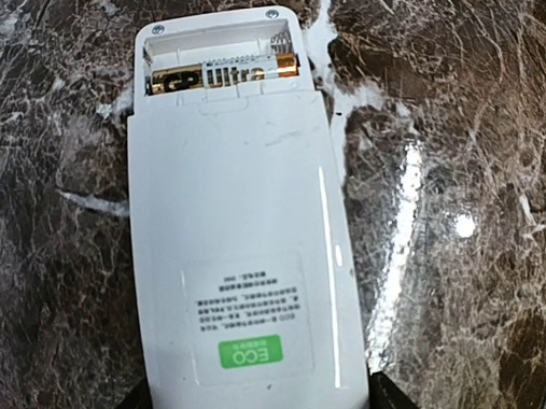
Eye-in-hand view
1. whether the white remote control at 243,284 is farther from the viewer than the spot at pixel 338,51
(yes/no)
no
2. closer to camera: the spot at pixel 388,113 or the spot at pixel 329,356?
the spot at pixel 329,356
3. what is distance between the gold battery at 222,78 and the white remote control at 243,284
roughly 56 mm
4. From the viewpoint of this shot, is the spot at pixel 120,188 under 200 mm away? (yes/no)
yes
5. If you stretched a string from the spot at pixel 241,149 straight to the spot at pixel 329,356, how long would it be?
roughly 55 mm
